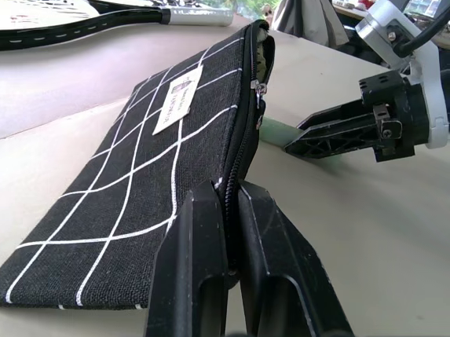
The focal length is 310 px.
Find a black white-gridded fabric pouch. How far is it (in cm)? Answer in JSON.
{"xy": [85, 258], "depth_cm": 12.7}
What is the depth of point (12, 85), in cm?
26.4
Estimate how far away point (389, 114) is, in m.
0.21
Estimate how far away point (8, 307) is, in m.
0.12
